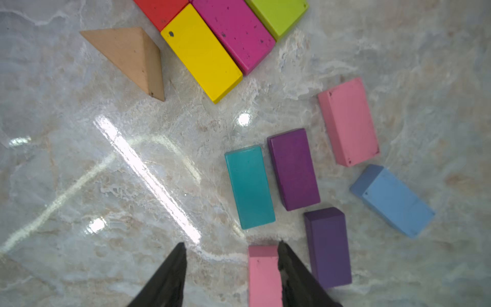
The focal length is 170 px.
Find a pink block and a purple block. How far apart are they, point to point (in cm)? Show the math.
Pink block: at (343, 102), depth ≈ 13.8 cm
Purple block: at (326, 221), depth ≈ 14.6 cm
Gap across the image ≈ 9.2 cm
Depth gap = 14.6 - 13.8 = 0.8 cm
Distance = √(gap across the image² + depth gap²) = √(9.2² + 0.8²) = 9.2 cm
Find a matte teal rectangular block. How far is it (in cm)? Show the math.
Position in the image: (244, 160)
Edges: (242, 148), (259, 225)
Apparent size = √((259 - 242)² + (225 - 148)²) = 79 px
True size ≈ 6.3 cm
Distance = focal length × true size / apparent size = 170 × 6.3 / 79 = 13.6 cm
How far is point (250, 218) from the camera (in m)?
0.146
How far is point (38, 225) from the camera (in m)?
0.152
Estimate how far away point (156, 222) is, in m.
0.157
